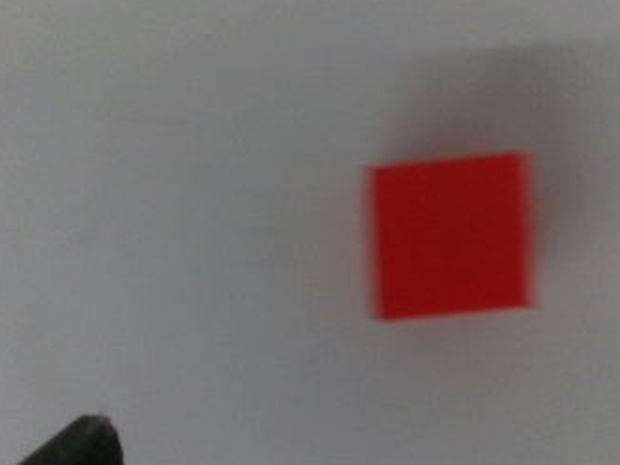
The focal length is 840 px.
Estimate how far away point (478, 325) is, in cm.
30.3
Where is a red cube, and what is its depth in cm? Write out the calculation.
Position in the image: (448, 233)
Edges: (367, 242), (533, 230)
Size in pixels = sqrt((533 - 367)^2 + (242 - 230)^2) = 166 px
Actual size: about 4.9 cm
Depth = focal length * actual size / size in pixels = 840 * 4.9 / 166 = 24.8 cm
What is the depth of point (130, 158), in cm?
31.0
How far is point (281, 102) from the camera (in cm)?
30.8
